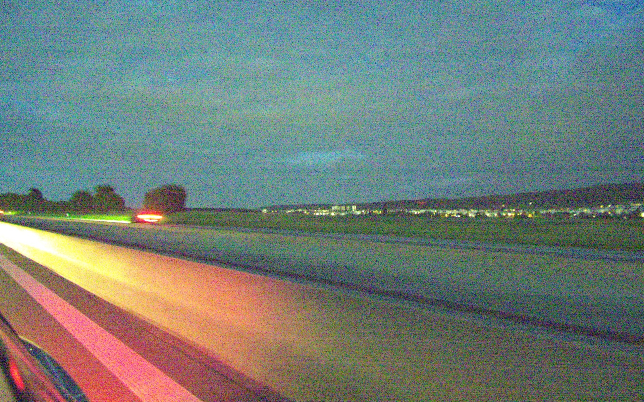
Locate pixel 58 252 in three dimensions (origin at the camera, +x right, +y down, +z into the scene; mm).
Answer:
(-6154, 1222, 7976)

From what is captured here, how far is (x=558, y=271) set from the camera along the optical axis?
422 centimetres

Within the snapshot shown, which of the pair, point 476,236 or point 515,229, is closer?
point 476,236

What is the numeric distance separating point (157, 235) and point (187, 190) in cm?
5006

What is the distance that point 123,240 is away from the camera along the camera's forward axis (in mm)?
13649

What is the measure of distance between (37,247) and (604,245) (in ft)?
73.7

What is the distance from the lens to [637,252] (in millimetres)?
14642

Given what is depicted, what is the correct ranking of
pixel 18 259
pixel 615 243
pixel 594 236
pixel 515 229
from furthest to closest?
pixel 515 229 > pixel 594 236 > pixel 615 243 > pixel 18 259

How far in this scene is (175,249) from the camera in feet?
34.7

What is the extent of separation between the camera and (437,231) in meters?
23.9

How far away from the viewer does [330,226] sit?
29.1 m

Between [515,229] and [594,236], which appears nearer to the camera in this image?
[594,236]

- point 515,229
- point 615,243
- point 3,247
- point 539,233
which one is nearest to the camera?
point 3,247

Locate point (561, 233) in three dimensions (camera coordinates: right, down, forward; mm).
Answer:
(14451, 1944, 19738)

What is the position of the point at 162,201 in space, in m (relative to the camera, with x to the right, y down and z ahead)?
(-25.98, 0.20, 56.41)

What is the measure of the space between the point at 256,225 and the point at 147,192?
37.0m

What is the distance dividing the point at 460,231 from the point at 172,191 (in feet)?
159

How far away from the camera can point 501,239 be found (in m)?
19.0

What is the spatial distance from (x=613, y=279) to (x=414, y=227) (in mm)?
22386

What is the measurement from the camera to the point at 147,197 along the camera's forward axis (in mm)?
61043

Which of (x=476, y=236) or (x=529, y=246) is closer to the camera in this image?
(x=529, y=246)

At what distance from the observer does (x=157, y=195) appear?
195 feet

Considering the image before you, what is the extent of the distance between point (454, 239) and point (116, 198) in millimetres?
77715
